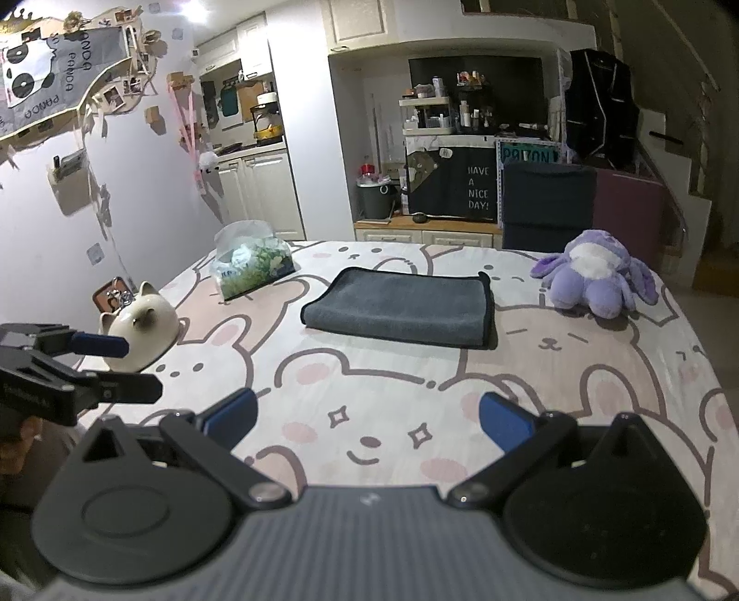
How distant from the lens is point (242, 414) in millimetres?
115

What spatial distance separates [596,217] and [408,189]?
50.00 inches

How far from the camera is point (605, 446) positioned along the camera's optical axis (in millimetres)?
65

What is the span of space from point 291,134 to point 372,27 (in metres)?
0.975

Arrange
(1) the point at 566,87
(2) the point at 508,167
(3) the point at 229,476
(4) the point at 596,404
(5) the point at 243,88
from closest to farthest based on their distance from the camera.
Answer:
(3) the point at 229,476, (4) the point at 596,404, (2) the point at 508,167, (1) the point at 566,87, (5) the point at 243,88

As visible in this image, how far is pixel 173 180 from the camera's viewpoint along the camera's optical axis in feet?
3.526

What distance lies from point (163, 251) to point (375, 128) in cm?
195.7

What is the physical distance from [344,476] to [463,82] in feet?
7.339

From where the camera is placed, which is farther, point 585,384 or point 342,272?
point 342,272

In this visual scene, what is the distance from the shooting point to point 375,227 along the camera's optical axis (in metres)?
2.421

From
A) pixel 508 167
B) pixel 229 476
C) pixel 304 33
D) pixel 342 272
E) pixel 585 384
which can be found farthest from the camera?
pixel 304 33

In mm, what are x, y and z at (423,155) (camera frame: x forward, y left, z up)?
(2093, -352, 1053)

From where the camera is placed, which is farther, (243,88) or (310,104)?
(243,88)

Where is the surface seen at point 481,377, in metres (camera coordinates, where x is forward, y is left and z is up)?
(0.430, -0.146, -0.083)

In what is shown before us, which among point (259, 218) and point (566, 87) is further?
point (259, 218)

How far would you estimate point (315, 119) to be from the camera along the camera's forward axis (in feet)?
6.784

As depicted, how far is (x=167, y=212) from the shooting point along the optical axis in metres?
1.086

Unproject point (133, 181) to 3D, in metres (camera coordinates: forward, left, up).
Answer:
(0.914, 0.817, 0.459)

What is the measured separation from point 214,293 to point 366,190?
1840 mm

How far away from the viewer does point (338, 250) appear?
0.830 metres

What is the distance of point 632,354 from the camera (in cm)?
40.5

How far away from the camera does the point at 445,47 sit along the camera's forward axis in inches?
68.25

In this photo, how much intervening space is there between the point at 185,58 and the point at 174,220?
2.253 ft
